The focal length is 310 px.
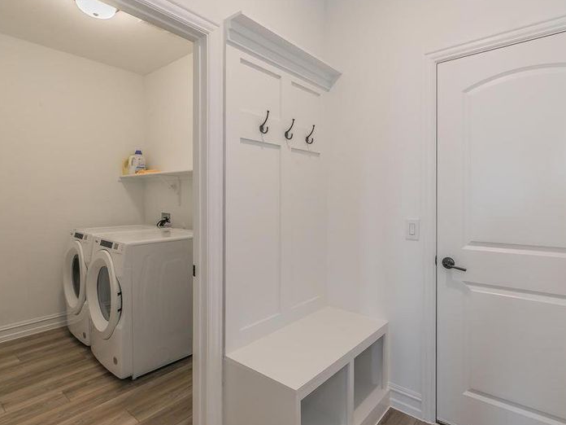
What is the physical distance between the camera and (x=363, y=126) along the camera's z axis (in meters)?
1.96

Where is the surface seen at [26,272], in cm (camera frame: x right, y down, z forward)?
(-235, 54, 312)

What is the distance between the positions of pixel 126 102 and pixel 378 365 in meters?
3.59

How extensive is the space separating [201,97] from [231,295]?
950 mm

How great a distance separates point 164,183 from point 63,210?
0.96m

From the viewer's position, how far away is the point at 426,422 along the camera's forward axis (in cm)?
175

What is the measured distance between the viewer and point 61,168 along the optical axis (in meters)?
3.24

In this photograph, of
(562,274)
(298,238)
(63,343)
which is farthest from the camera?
(63,343)

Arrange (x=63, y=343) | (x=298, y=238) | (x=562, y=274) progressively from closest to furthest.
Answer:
(x=562, y=274)
(x=298, y=238)
(x=63, y=343)

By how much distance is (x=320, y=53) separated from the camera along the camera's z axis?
6.96 ft

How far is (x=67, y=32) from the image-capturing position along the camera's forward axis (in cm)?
282

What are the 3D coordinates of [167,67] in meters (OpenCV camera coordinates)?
(-1.21, -1.54, 3.37)

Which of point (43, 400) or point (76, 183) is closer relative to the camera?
point (43, 400)

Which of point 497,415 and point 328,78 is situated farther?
point 328,78

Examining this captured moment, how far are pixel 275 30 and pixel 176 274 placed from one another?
6.11 feet

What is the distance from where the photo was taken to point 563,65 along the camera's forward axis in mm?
1321

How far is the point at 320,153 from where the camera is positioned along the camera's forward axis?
6.89 ft

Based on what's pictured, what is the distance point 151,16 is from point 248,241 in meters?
1.07

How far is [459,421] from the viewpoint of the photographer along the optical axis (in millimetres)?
1662

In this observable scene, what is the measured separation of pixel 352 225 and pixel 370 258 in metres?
0.24

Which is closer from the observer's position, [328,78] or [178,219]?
[328,78]

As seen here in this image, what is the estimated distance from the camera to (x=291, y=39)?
6.18 ft

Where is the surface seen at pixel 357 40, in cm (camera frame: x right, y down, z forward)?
(49, -113, 198)
